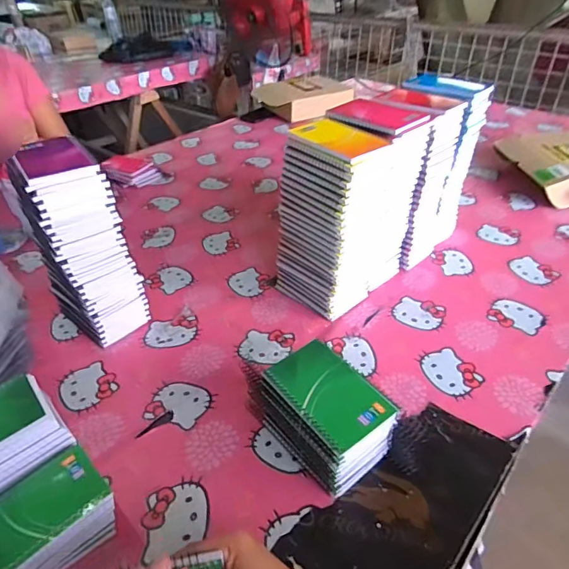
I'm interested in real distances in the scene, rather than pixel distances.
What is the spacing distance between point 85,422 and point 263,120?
120.8 cm

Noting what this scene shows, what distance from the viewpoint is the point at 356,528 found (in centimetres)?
46.2

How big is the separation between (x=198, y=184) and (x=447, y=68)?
1253mm

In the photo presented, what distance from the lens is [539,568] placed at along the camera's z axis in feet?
4.013

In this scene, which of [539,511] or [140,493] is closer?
[140,493]

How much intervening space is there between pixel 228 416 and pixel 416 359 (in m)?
0.285

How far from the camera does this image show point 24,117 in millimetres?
1208

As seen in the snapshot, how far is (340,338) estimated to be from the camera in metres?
0.678

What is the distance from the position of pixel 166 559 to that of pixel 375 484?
0.245 metres

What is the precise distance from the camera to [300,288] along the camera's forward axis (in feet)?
2.407

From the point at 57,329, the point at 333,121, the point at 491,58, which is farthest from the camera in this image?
the point at 491,58

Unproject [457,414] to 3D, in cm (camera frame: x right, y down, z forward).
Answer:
(22.6, 17.0, 57.0)

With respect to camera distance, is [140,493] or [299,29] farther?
[299,29]

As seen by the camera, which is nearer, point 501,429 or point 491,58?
point 501,429

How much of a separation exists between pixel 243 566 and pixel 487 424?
0.353m

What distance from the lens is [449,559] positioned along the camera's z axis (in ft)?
1.434

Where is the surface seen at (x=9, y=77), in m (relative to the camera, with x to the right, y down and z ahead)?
(-0.736, -0.552, 1.163)

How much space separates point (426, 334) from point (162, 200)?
718mm

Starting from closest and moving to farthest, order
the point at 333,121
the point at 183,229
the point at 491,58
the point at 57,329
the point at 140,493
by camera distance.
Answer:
the point at 140,493 < the point at 333,121 < the point at 57,329 < the point at 183,229 < the point at 491,58

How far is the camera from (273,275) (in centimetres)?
80.8

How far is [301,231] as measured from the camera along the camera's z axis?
66.2 centimetres

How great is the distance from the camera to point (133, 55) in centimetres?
243.3

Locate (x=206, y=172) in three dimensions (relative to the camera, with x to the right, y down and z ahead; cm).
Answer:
(-21.6, -31.0, 120.5)
